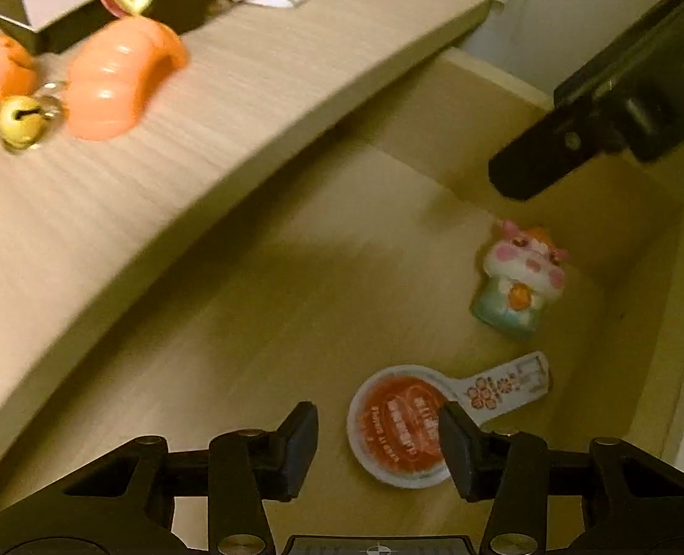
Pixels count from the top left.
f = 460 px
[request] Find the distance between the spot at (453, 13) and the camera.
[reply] 8.3 inches
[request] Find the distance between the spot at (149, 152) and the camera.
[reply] 5.7 inches
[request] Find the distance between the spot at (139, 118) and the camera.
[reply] 6.0 inches
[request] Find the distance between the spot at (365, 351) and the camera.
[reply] 9.9 inches
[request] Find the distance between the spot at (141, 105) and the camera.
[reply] 5.9 inches
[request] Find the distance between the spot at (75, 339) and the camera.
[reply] 4.6 inches
